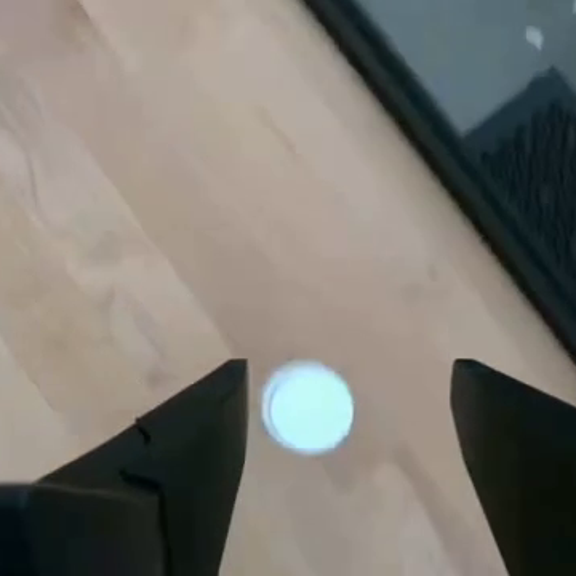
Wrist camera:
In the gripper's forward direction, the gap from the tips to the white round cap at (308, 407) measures 3 in.
